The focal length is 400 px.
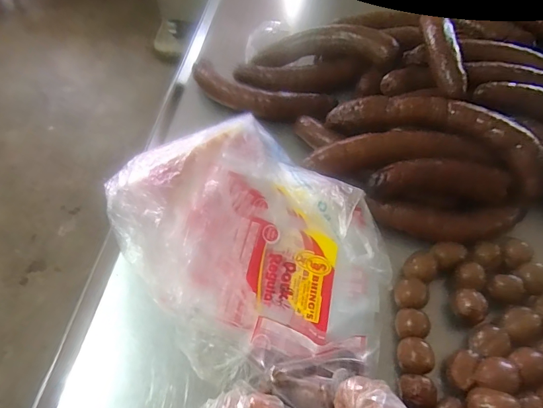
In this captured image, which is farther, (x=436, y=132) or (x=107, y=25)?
(x=107, y=25)

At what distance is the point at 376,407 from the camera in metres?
0.303

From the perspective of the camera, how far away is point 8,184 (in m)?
1.627

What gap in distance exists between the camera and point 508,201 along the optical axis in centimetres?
45.6

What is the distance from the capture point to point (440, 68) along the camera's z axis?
503 mm

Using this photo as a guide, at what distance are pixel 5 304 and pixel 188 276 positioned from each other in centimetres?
123.8

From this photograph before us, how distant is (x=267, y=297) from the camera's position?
0.444m

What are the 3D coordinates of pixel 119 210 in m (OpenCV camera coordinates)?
(-0.176, 0.008, 0.459)

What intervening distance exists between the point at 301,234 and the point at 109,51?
2.006 metres

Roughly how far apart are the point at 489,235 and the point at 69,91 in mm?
1960

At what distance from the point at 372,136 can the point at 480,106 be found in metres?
0.138

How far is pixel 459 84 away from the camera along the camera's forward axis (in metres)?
0.493

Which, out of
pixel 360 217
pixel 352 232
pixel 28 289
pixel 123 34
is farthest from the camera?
pixel 123 34

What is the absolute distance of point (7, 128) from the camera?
5.916ft

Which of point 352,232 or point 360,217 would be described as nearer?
point 352,232

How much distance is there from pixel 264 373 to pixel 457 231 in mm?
277

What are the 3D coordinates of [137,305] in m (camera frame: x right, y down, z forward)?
(-0.162, 0.123, 0.481)

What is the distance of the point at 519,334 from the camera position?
0.403 m

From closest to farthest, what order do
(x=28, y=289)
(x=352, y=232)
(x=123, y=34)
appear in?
(x=352, y=232) → (x=28, y=289) → (x=123, y=34)

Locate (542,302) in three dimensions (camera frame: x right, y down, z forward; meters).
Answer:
(0.288, 0.104, 0.421)

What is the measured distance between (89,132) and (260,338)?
1.613 metres

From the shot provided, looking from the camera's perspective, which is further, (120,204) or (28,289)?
(28,289)

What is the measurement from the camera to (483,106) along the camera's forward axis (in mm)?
497
